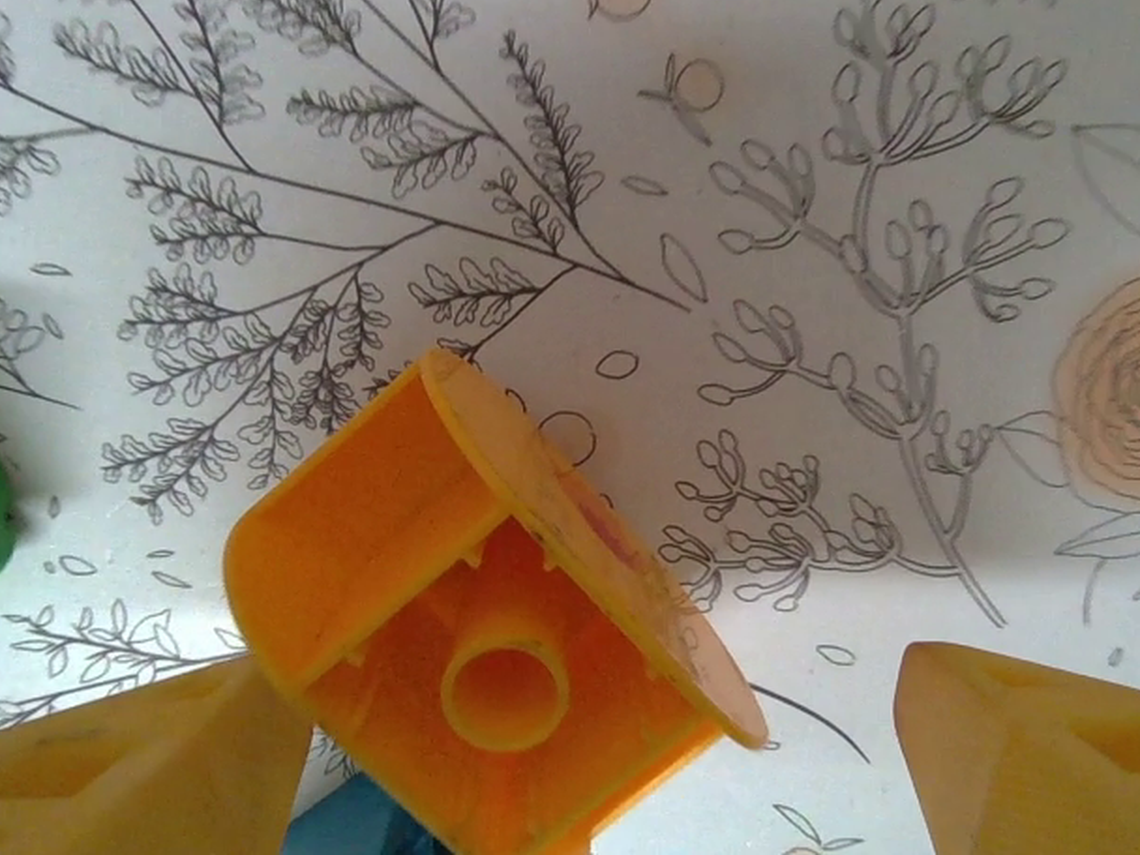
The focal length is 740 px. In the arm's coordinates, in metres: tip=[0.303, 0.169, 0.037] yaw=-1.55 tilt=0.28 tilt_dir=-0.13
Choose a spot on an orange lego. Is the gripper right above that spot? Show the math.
Orange lego: at (437, 527)
Spot straight below the gripper: (605, 683)
Error right in the picture ≈ -0.017 m
Error up in the picture ≈ 0.025 m
Picture right, in the arm's axes = (cos(yaw), sin(yaw)) = (cos(-1.55), sin(-1.55)) = (0.021, -1.000)
Picture up, in the arm's axes = (-sin(yaw), cos(yaw)) = (1.000, 0.021)
Move = error right × picture right + error up × picture up = -0.017 × (0.021, -1.000) + 0.025 × (1.000, 0.021) = (0.025, 0.018) m
New position = tip + move = (0.303, 0.169) + (0.025, 0.018) = (0.328, 0.187) m
Distance to move = √(0.025² + 0.018²) = 0.031 m
Lined up (within 0.02 m)? 0.031 ≥ 0.02, so no
